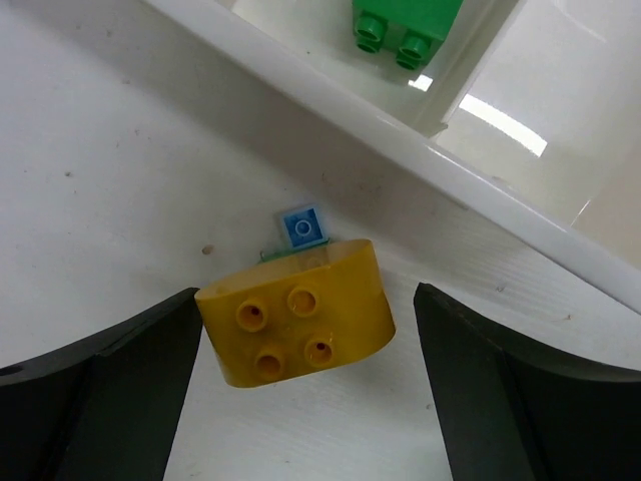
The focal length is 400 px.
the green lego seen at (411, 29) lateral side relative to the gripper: right
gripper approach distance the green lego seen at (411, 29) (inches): 1.9
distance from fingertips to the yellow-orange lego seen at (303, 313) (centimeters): 3.4
